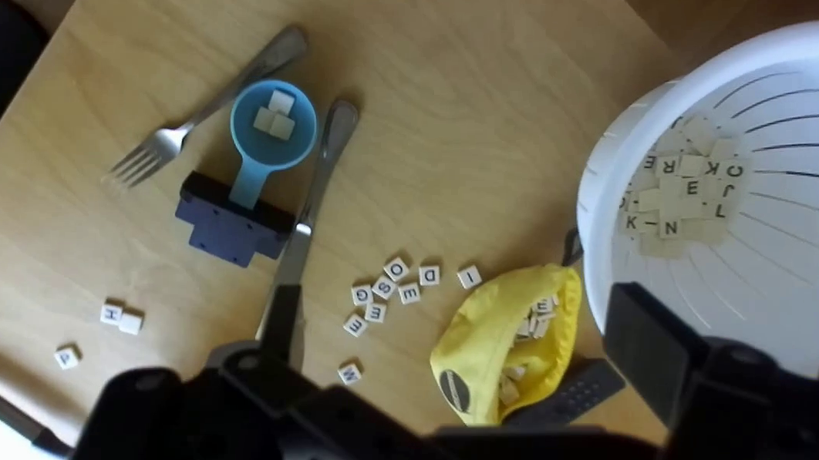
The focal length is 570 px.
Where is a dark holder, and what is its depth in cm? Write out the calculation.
Pixel: (236, 230)
Endpoints: (180, 202), (282, 248)
Size in the image = √((282 − 180)² + (248 − 202)²) = 112 px
Actual size ≈ 9.2 cm
Distance from the camera = focal length × actual size ÷ size in the image = 570 × 9.2 ÷ 112 = 46.8 cm
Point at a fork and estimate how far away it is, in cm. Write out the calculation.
Pixel: (160, 146)
Endpoints: (120, 180), (302, 34)
Size in the image = √((302 − 120)² + (180 − 34)²) = 233 px
Actual size ≈ 20.6 cm
Distance from the camera = focal length × actual size ÷ size in the image = 570 × 20.6 ÷ 233 = 50.4 cm
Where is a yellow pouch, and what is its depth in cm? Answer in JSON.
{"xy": [476, 352], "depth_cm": 51.4}
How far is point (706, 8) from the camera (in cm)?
128.3
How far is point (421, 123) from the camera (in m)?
0.50
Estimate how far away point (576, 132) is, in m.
0.50
